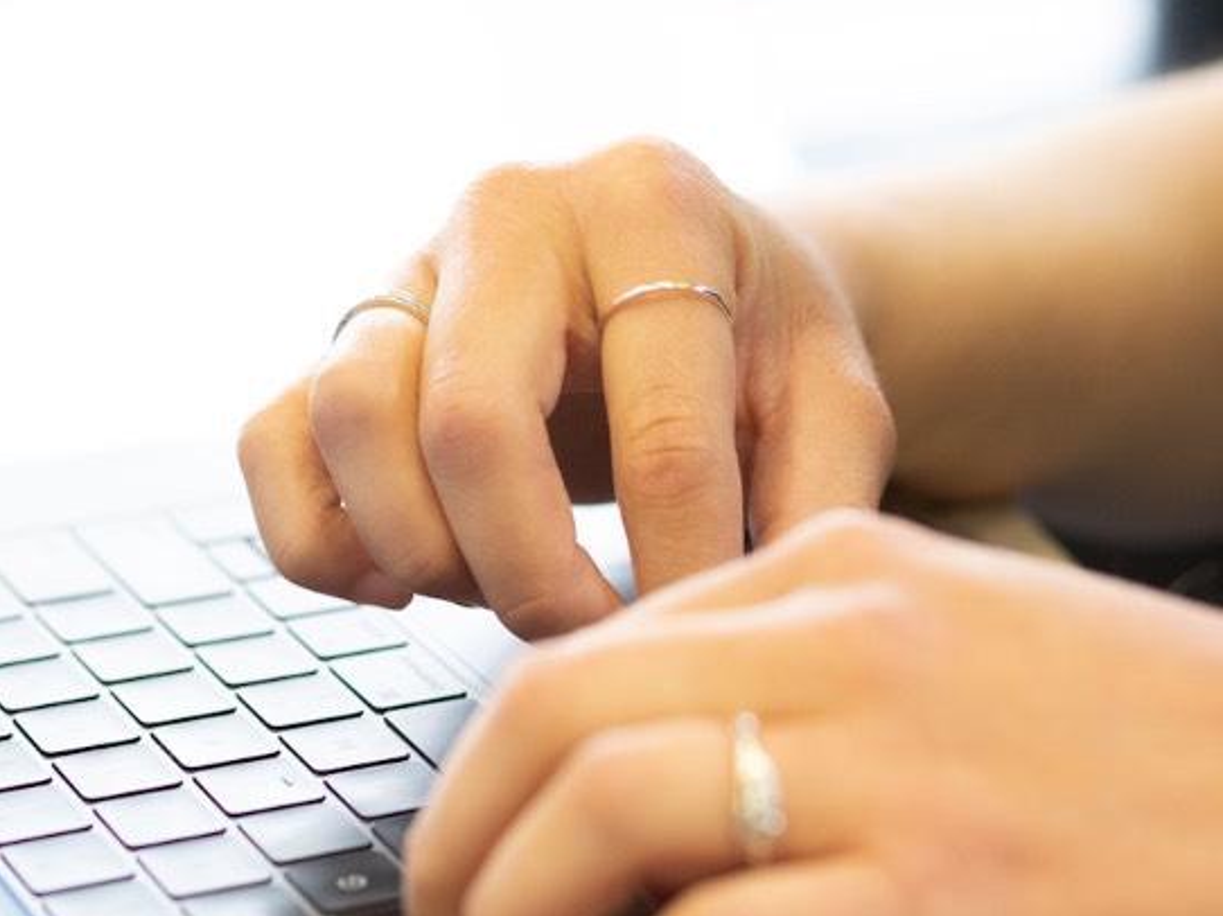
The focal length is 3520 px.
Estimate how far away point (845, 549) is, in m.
0.468
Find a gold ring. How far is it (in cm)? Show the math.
Position in the image: (660, 289)
Opposite edges: (599, 314), (718, 292)
Span in pixels = sqrt((718 - 599)^2 + (314 - 292)^2) = 121 px
Physical span: about 1.9 cm
Distance = focal length * physical span / span in pixels = 3520 * 1.9 / 121 = 55.3 cm
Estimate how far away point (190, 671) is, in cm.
56.1
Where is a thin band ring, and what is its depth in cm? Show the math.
Position in the image: (754, 795)
Opposite edges: (748, 711), (761, 865)
Span in pixels = sqrt((761 - 748)^2 + (865 - 711)^2) = 155 px
Physical span: about 1.9 cm
Distance = focal length * physical span / span in pixels = 3520 * 1.9 / 155 = 43.1 cm
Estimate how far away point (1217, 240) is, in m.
0.668
